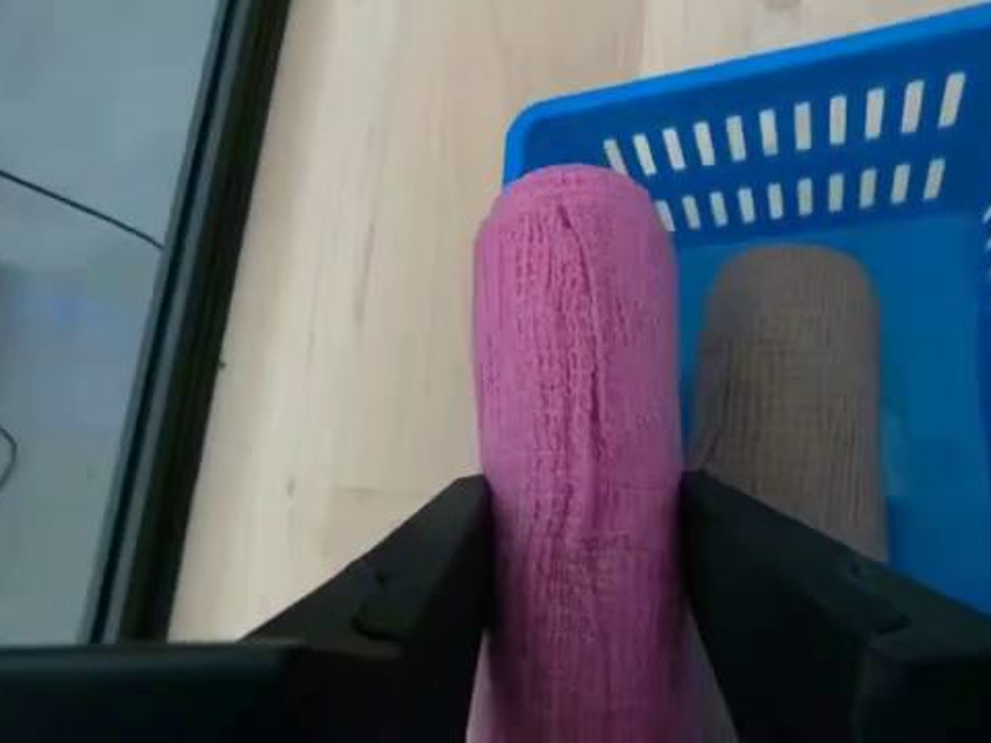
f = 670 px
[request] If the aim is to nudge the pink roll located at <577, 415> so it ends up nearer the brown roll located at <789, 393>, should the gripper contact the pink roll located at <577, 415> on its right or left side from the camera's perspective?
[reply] left
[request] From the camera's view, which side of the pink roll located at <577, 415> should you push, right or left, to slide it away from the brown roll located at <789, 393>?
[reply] right
